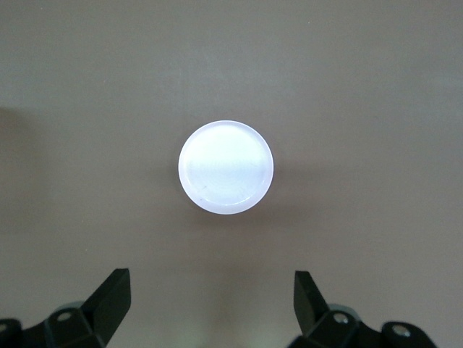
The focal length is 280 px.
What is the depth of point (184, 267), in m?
0.599
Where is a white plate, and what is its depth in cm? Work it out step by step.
Location: (226, 161)
Edges: (179, 167), (273, 167)
Size in pixels = 273 - 179 = 94 px
Actual size ≈ 18.3 cm
Distance = focal length · actual size / size in pixels = 280 · 18.3 / 94 = 54.5 cm
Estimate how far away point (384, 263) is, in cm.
60.0
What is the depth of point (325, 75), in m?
0.528
